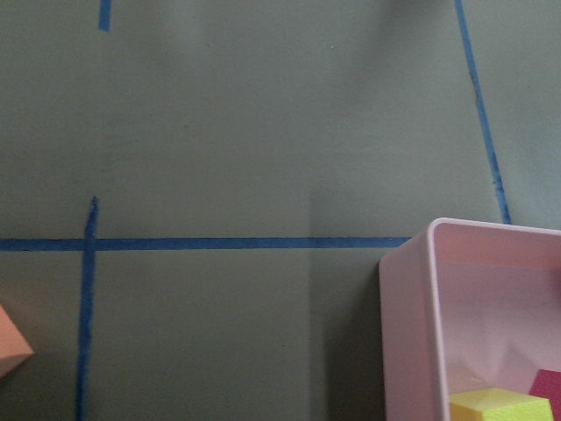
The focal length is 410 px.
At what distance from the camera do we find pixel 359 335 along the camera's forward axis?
36.0 cm

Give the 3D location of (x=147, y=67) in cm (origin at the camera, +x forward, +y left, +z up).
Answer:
(38.7, 12.6, 13.8)

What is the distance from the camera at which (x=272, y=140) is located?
394mm

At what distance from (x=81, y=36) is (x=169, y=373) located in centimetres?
31.4

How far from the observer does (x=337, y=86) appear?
1.405ft

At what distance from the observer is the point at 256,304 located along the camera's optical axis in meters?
0.348

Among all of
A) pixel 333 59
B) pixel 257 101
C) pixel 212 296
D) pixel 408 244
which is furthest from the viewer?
pixel 333 59

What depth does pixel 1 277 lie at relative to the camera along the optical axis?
1.029ft

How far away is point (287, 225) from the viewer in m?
0.374

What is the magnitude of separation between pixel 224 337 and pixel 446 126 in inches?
12.58

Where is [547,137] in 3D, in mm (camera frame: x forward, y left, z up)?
(472, -310, 88)

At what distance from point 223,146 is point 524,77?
0.380 metres

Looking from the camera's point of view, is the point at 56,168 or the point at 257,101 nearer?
the point at 56,168

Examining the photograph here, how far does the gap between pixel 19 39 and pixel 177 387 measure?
33.7cm

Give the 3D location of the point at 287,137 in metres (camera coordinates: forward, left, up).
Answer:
(0.398, -0.006, 0.074)

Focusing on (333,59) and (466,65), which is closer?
(333,59)

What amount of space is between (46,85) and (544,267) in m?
0.508

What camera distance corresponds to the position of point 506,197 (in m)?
0.436

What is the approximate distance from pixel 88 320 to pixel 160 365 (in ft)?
0.217

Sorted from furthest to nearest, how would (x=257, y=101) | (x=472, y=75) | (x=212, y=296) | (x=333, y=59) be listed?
1. (x=472, y=75)
2. (x=333, y=59)
3. (x=257, y=101)
4. (x=212, y=296)

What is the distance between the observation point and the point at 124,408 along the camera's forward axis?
12.11 inches

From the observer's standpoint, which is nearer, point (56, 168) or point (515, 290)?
point (56, 168)

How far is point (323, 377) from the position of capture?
344mm
